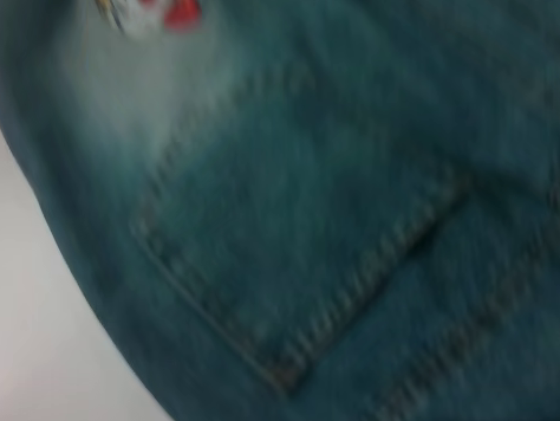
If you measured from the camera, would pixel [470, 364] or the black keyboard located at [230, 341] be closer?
This photo doesn't show any black keyboard.

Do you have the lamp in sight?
No.

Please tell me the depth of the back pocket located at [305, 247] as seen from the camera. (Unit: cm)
I'd estimate 30.8 cm.

